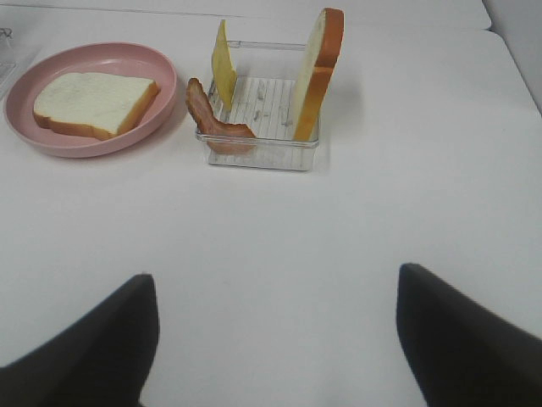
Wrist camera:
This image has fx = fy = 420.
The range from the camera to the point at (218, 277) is 15.4 in.
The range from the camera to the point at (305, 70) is 18.8 in.
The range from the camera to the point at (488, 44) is 25.4 in.
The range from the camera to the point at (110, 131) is 19.0 in.
